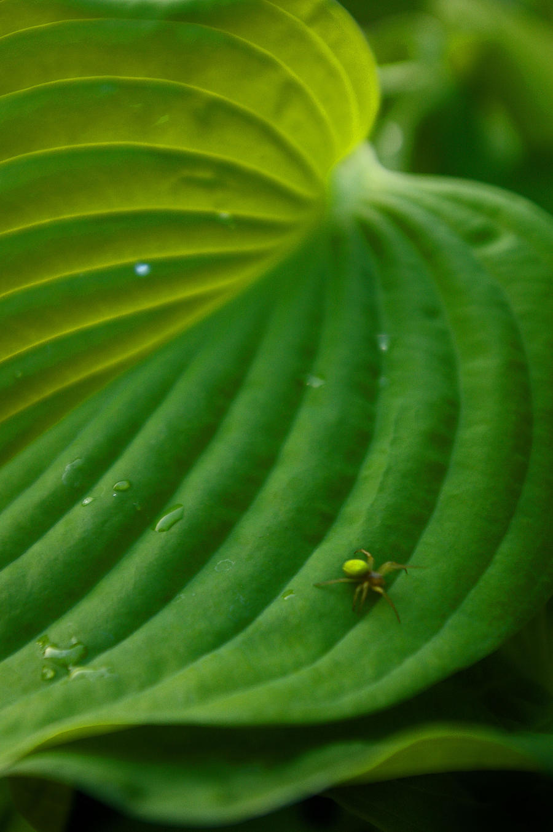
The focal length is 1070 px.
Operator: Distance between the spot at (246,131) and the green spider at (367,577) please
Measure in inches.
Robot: 3.7
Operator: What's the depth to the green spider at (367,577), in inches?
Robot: 6.6
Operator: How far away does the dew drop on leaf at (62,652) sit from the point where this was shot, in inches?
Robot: 6.6
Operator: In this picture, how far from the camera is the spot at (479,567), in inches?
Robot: 6.8
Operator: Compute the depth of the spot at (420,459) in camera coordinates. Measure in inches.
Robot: 7.2
